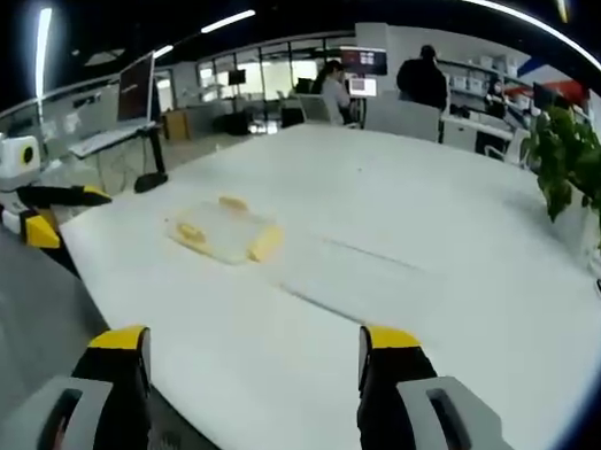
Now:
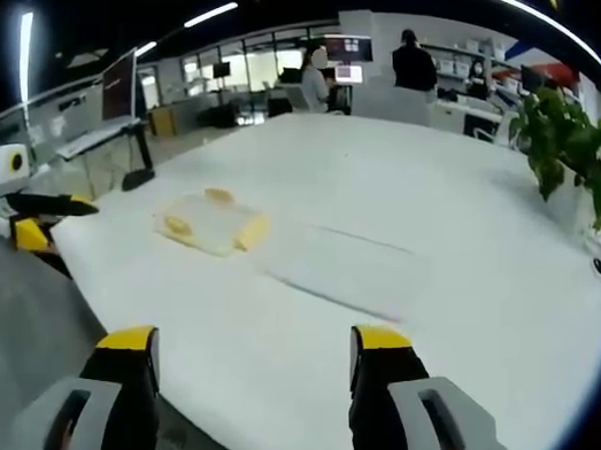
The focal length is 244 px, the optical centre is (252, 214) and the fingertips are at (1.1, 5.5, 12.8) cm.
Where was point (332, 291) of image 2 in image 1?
[344, 305]
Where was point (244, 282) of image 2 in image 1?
[255, 293]
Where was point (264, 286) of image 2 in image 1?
[276, 298]
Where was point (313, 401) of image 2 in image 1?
[318, 410]
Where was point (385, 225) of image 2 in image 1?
[396, 241]
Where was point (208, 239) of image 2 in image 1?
[221, 247]
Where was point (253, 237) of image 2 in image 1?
[265, 248]
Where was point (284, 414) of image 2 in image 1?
[288, 423]
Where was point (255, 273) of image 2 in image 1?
[267, 285]
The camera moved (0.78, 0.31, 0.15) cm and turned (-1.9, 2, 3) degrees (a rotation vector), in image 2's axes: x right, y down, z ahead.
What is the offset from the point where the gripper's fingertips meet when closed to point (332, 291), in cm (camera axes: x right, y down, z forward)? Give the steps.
Same point in image 1: (344, 305)
Lens distortion: too large to triangulate
Estimated depth ~ 23.8 cm
Right of the camera ~ 8.5 cm
Down from the camera ~ 8.1 cm
Offset = (right, down, depth) - fingertips = (8.5, 8.1, 23.8) - (1.1, 5.5, 12.8) = (7.4, 2.6, 11.0) cm
Between the fingers? no
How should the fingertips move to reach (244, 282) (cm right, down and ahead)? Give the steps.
Same point in image 1: (255, 293)
Lens distortion: small
Corrected for the turn = (255, 293) rotated by (1.9, -2, -3) degrees = (250, 284)
Shift in x = 250 - 244 = 6 px, too small to triangulate
Estimated depth ~ 26.7 cm
Right of the camera ~ -0.9 cm
Down from the camera ~ 7.7 cm
Offset = (right, down, depth) - fingertips = (-0.9, 7.7, 26.7) - (1.1, 5.5, 12.8) = (-2.0, 2.2, 13.9) cm
Between the fingers? no
